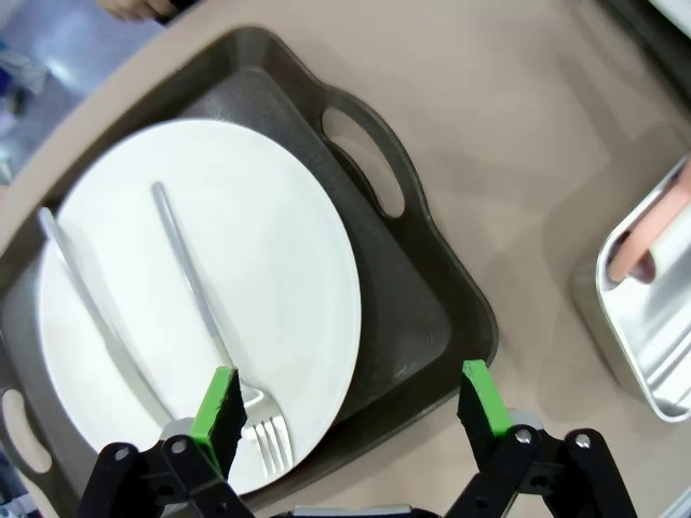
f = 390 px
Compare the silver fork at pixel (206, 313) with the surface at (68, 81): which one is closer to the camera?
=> The silver fork at pixel (206, 313).
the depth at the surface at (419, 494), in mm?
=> Approx. 226 mm.
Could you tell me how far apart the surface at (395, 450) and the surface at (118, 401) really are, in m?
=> Approx. 0.203 m.
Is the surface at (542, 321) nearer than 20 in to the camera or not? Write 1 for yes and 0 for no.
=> 1
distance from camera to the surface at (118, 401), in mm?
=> Approx. 247 mm.
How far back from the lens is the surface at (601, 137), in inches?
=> Approx. 9.3 in.
